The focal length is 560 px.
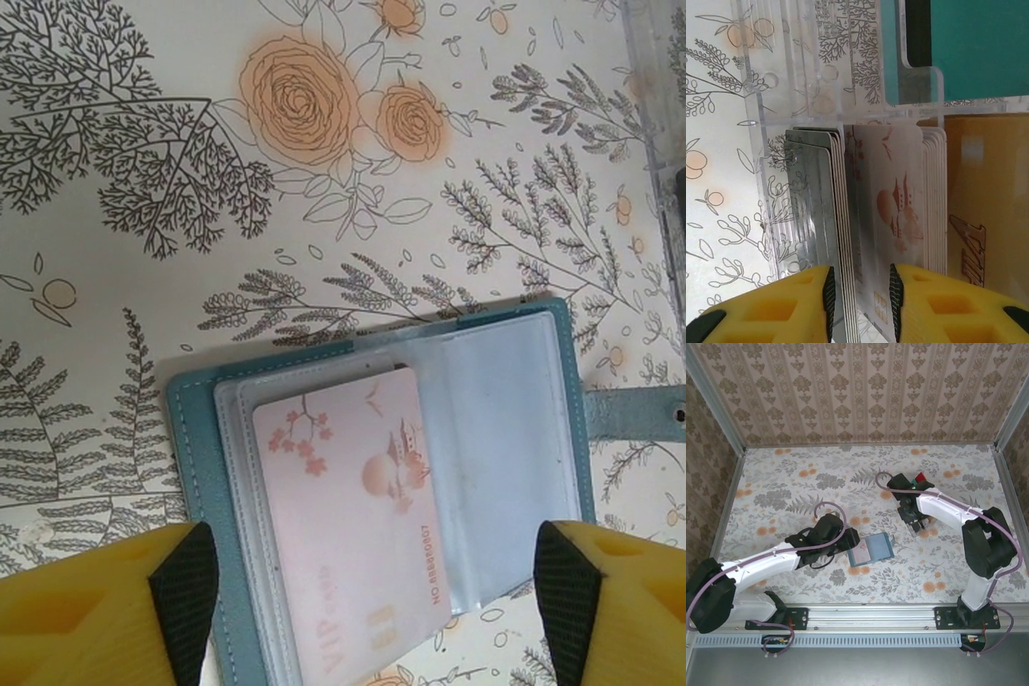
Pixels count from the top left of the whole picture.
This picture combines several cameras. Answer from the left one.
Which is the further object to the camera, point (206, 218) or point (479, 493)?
point (479, 493)

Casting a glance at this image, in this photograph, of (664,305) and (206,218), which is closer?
(206,218)

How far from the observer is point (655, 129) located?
0.860 feet

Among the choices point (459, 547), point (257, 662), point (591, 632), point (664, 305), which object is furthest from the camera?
point (664, 305)

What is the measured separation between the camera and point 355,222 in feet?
0.593

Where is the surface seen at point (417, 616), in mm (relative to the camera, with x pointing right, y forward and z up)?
(24, 173, -86)

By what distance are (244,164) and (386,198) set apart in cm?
5.0

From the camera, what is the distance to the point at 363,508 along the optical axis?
0.164m

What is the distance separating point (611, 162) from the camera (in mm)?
246

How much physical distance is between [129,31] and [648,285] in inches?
9.24

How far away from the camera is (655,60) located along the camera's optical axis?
0.263 meters

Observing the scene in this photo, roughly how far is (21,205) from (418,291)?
0.392 feet

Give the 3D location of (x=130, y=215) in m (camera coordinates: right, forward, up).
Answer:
(-0.056, 0.148, 0.034)

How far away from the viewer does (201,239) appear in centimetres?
15.7

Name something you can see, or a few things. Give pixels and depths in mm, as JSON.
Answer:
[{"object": "snap strap", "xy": [646, 415], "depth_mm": 208}, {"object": "pink card", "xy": [353, 500], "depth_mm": 163}, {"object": "wallet", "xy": [192, 457], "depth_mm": 148}]

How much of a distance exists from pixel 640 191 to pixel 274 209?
7.34 inches

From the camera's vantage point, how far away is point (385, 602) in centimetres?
16.7

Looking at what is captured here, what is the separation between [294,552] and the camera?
6.04 inches
